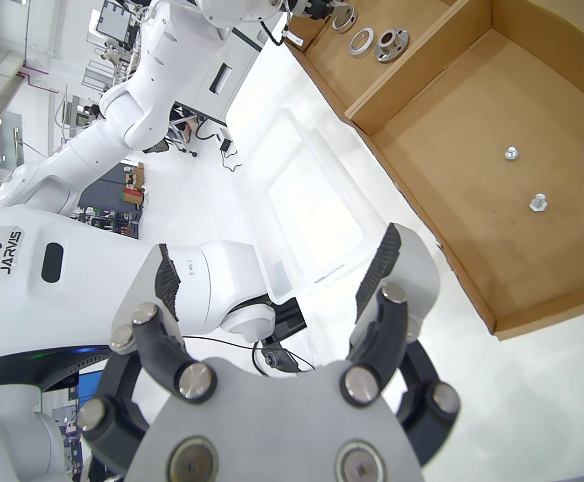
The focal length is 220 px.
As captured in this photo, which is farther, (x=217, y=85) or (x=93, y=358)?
(x=217, y=85)

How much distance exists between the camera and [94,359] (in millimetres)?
341

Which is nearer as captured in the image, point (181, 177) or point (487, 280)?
point (487, 280)

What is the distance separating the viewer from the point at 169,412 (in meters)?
0.052

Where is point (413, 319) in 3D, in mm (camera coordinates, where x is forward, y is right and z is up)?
(74, 46, -30)

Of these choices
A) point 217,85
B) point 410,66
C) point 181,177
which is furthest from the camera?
point 181,177

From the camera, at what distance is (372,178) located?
13.91 inches

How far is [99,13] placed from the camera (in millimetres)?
3532

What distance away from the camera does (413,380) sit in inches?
2.67

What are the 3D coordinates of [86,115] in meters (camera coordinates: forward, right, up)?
(4.046, -3.798, 2.312)

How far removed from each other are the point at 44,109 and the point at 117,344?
21.638ft

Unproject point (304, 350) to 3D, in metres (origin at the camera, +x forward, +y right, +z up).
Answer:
(1.174, 0.123, -0.636)

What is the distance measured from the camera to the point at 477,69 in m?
0.253

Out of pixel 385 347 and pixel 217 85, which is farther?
pixel 217 85

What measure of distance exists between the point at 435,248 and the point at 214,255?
441mm

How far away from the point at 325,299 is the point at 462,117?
345mm

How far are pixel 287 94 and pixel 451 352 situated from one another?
1.948 feet

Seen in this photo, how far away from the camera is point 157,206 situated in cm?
372.4

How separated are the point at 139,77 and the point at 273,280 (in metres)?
0.413

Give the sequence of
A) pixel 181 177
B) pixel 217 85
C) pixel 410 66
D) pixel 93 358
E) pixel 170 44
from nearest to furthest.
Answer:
pixel 410 66 → pixel 170 44 → pixel 93 358 → pixel 217 85 → pixel 181 177

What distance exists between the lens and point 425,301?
0.075m

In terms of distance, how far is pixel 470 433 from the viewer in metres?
0.228

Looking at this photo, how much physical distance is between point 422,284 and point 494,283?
0.250m
